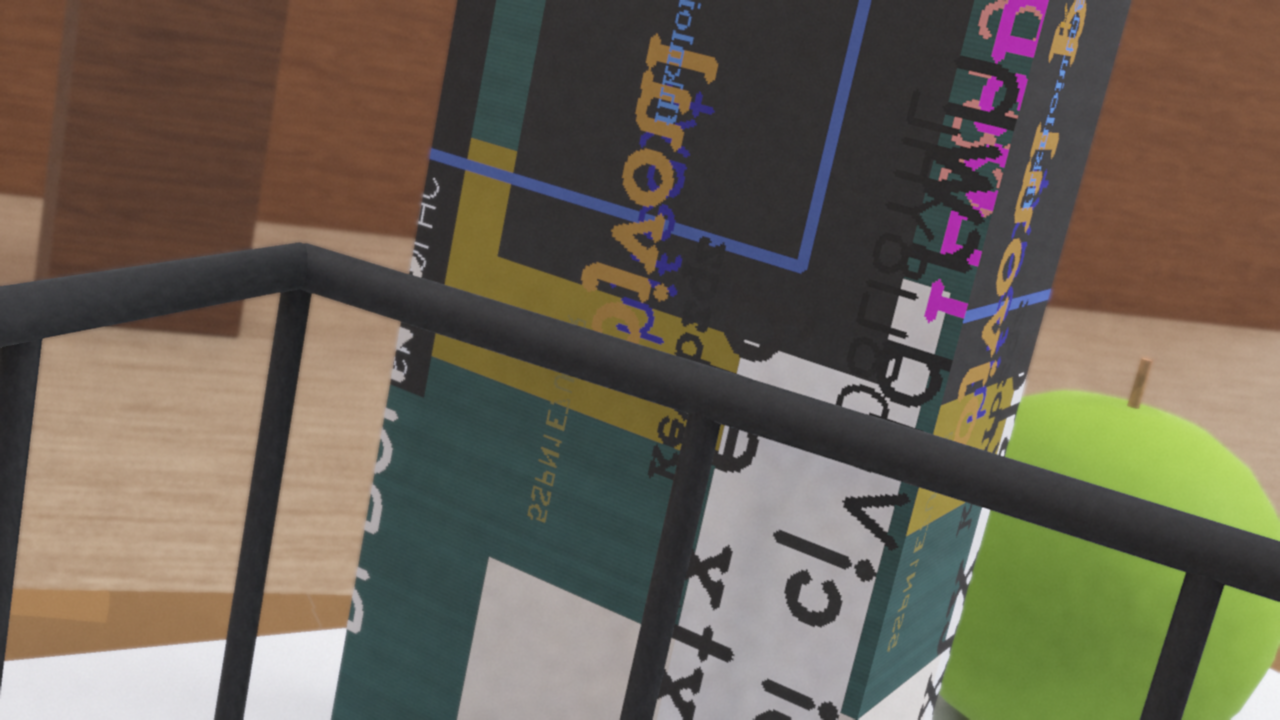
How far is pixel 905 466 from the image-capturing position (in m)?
0.181

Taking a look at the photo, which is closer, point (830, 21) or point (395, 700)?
point (830, 21)

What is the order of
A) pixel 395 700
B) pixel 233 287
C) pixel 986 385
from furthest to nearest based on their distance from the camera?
pixel 395 700 → pixel 986 385 → pixel 233 287

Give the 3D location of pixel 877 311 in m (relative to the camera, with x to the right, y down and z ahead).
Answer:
(0.030, -0.006, 0.203)

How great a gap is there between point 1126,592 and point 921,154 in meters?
0.128

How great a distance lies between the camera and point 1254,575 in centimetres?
16.9

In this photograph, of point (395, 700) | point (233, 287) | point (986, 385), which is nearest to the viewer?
point (233, 287)

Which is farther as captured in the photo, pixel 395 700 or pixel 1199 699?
pixel 1199 699

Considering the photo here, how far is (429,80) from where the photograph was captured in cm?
378.6

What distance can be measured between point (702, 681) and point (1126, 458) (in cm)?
11.8

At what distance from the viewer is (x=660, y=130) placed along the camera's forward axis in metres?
0.216

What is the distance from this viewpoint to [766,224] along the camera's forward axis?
0.210 m

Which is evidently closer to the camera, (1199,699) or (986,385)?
(986,385)

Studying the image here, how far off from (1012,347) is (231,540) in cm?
182.1

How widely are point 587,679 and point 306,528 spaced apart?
1.850 metres

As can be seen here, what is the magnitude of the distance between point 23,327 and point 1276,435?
12.939 ft

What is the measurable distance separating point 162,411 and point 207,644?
6.976 feet

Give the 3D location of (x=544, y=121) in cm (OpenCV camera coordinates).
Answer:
(-1.3, -3.4, 22.6)

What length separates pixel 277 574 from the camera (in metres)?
1.877

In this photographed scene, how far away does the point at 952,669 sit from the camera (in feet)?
1.026

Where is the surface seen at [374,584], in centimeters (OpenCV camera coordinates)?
(-4.2, 3.5, 25.1)

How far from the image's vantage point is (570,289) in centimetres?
22.7

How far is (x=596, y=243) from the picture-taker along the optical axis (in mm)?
223
